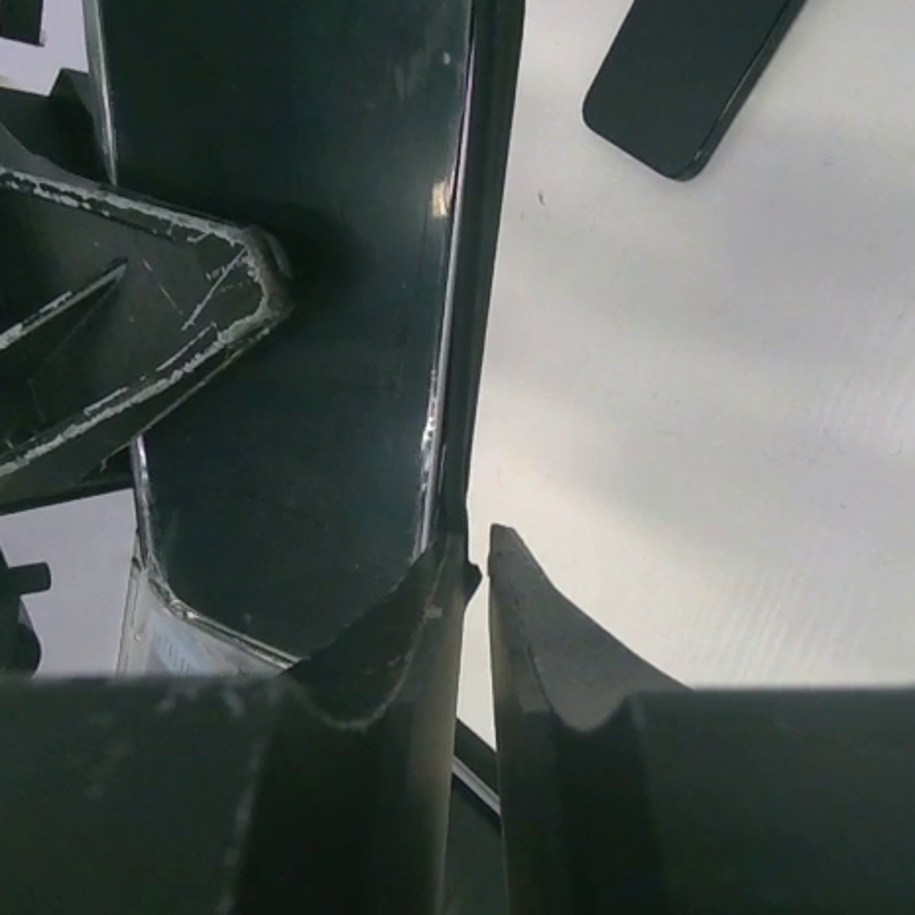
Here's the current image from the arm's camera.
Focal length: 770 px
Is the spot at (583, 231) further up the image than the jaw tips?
yes
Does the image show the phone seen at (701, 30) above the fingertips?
yes
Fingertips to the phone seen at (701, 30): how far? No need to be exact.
257 mm
